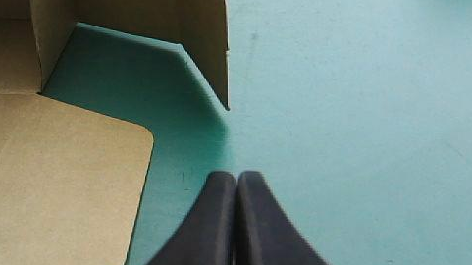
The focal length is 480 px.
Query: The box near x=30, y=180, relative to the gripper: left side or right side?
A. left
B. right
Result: A
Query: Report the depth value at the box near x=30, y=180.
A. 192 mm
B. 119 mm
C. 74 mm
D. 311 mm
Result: D
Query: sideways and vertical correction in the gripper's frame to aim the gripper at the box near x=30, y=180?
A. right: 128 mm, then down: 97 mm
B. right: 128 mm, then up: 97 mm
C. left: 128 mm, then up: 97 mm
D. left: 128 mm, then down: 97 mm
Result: D
